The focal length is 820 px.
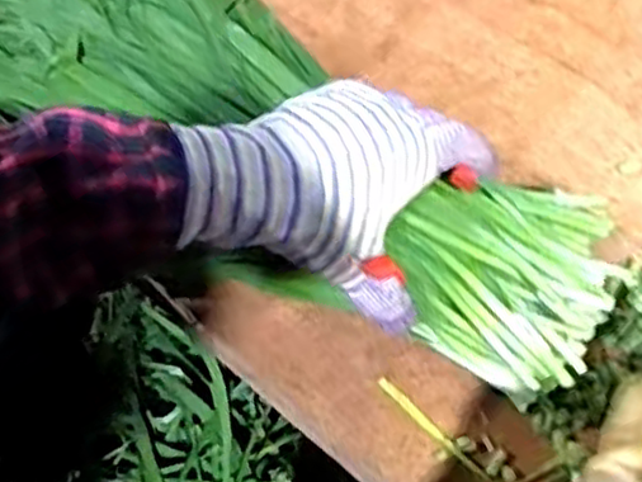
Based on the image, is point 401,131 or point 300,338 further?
point 300,338

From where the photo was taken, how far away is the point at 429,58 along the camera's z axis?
20.97 inches

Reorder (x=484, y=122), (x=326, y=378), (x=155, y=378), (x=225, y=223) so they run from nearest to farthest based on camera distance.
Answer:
(x=225, y=223) < (x=326, y=378) < (x=484, y=122) < (x=155, y=378)

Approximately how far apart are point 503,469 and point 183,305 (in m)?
0.193

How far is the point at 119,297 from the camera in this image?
0.818m

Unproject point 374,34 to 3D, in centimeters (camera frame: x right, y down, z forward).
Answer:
(3.5, -13.6, 53.7)

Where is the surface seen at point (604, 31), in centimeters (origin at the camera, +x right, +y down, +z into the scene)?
(18.4, -13.7, 54.4)

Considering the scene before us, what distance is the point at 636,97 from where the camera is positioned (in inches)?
20.69

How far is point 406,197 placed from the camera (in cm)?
38.9

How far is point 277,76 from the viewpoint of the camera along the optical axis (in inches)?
18.47

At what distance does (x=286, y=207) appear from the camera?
0.362 metres

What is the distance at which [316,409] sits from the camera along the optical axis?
0.451m

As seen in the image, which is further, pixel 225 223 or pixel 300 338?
pixel 300 338

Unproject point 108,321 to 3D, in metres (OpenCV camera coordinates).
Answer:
(-0.208, 0.079, 0.794)

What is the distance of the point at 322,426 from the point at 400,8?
0.913ft

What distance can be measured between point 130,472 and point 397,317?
13.00 inches

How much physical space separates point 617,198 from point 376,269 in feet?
0.635

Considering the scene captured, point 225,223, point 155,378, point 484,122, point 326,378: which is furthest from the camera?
point 155,378

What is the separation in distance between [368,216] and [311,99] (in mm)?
67

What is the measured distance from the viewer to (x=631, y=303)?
47.1cm

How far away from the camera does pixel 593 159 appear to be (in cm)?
51.1

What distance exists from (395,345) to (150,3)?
24.7 cm

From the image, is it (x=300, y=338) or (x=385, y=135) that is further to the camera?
(x=300, y=338)
